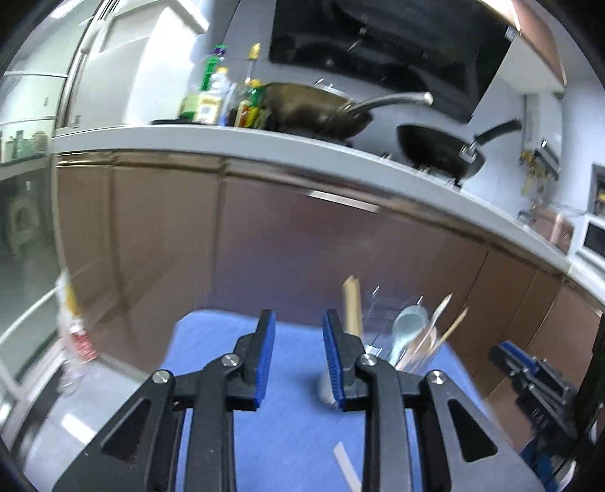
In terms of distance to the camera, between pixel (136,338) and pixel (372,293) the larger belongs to pixel (136,338).
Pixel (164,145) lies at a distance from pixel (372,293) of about 46.3 cm.
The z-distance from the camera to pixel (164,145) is 31.3 cm.
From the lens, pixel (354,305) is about 26.4 cm away.
